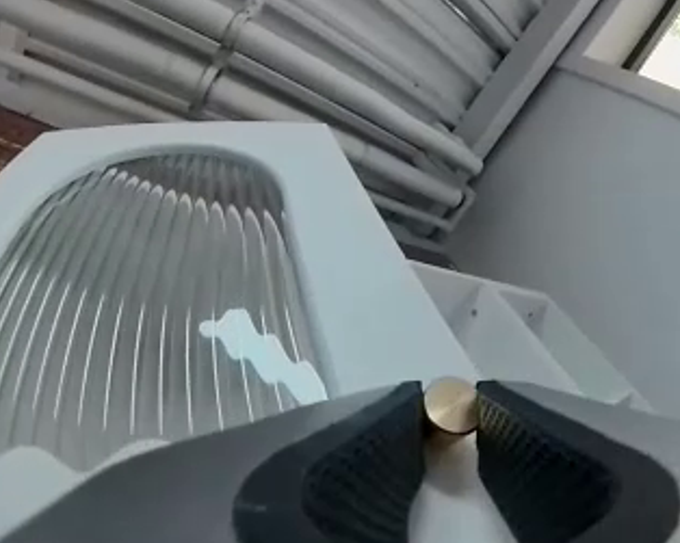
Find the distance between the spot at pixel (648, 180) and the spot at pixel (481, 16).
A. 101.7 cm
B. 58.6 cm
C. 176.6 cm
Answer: A.
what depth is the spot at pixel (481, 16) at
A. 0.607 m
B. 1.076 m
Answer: B.
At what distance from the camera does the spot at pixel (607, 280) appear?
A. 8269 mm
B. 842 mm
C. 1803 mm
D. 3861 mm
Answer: B.
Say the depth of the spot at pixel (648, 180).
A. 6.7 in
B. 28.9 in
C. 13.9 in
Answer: B.
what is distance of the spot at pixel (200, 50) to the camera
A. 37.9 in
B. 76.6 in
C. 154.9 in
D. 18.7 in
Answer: A.
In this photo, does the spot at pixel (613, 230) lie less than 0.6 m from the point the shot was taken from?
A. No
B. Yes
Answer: A.
